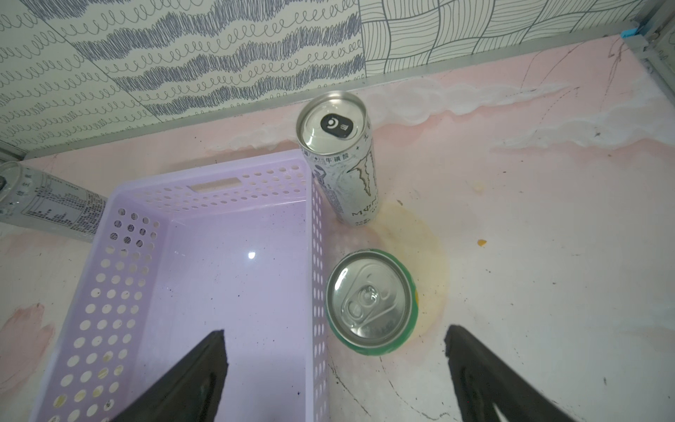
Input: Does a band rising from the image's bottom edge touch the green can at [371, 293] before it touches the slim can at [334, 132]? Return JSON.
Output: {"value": "yes"}
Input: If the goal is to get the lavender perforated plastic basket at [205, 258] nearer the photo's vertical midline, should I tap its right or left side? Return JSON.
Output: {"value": "left"}
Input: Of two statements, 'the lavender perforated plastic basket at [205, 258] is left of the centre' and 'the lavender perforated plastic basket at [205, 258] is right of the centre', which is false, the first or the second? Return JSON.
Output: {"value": "the second"}
